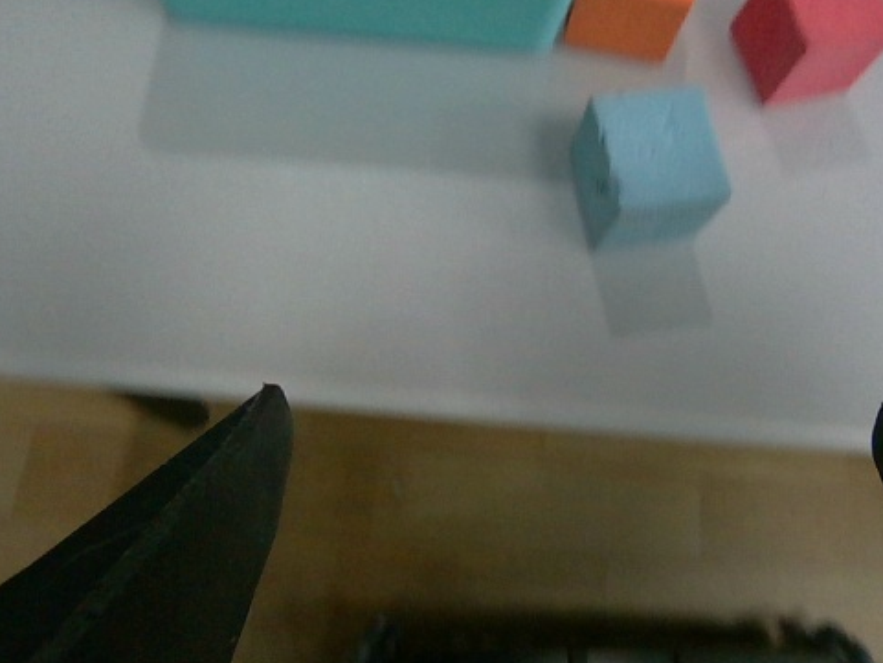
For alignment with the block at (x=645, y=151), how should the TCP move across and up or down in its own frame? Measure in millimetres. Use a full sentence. In the gripper's frame, pointing the fingers straight at the block at (x=645, y=151) calls for a shift of 54 mm right and 56 mm down.
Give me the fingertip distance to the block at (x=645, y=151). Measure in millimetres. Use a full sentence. Right now, the block at (x=645, y=151) is 255 mm from the gripper tips.
